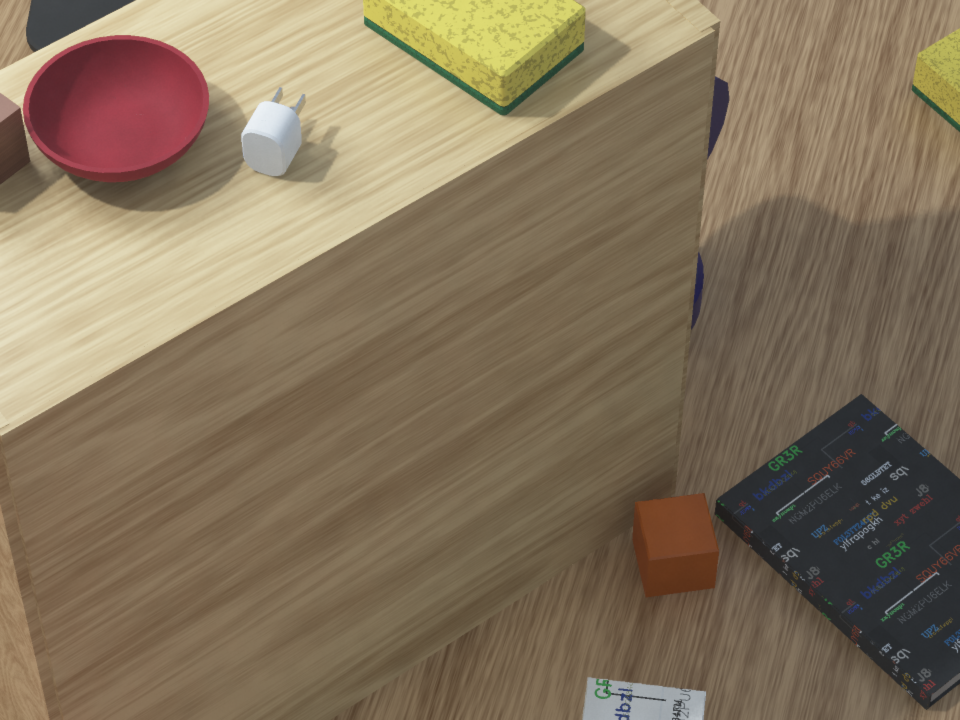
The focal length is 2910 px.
1. what is distance between the cube located at (675, 545) and the book located at (864, 540)
Reply in plain English.
The actual distance between the cube located at (675, 545) and the book located at (864, 540) is close to 13 centimeters.
2. Find out if the bowl located at (116, 107) is farther than 300 centimeters from the camera
Write 1 for yes and 0 for no.
0
3. Along the viewing direction, how far away is the cube located at (675, 545)? Reply in plain English.
The photo places the cube located at (675, 545) at a depth of 181 centimeters.
4. Which has the larger depth value, the point at (802, 60) or the plug located at (272, 136)? Reply in plain English.
From the camera's viewpoint, the farther of the point at (802, 60) and the plug located at (272, 136) is the point at (802, 60).
5. Estimate how far from the lens the point at (562, 456) is. Reply in plain English.
In this image, the depth of the point at (562, 456) is roughly 175 centimeters.
6. Verify: the point at (666, 119) has smaller depth from the camera than the book located at (864, 540). Write 1 for yes and 0 for no.
1
7. Find the distance between the point at (502, 522) and the camera. Reply in plain English.
The camera is separated from the point at (502, 522) by 175 centimeters.
